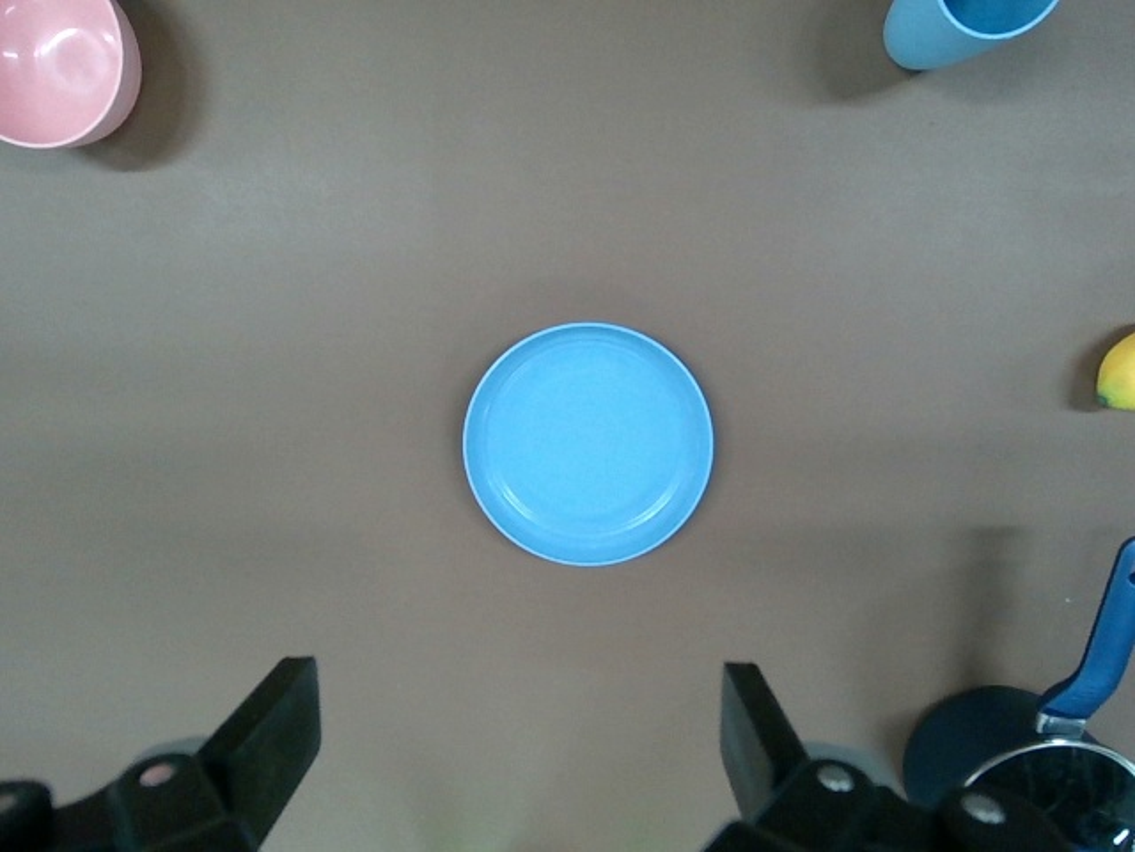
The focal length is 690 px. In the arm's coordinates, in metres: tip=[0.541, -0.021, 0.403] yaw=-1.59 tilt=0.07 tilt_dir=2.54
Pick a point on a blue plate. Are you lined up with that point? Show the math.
Blue plate: at (589, 426)
Going straight down, the gripper lands at: (574, 414)
Error right in the image ≈ 0.012 m
Error up in the image ≈ -0.011 m
Image right, in the arm's axes = (cos(yaw), sin(yaw)) = (cos(-1.59), sin(-1.59)) = (-0.019, -1.000)
Image up, in the arm's axes = (-sin(yaw), cos(yaw)) = (1.000, -0.019)
Move = error right * image right + error up * image up = 0.012 * (-0.019, -1.000) + (-0.011) * (1.000, -0.019) = (-0.011, -0.012) m
New position = tip + move = (0.541, -0.021) + (-0.011, -0.012) = (0.530, -0.033) m
Distance to move = sqrt((-0.011)^2 + (-0.012)^2) = 0.016 m
Lined up (within 0.02 m)? 0.016 < 0.02, so yes
